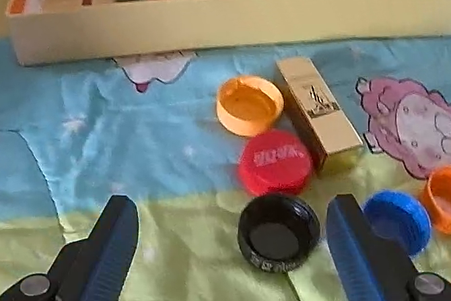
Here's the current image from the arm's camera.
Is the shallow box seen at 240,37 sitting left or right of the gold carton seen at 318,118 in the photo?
left
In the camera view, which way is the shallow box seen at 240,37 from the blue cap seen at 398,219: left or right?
left
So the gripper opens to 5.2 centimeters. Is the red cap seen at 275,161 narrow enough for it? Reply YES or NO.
YES
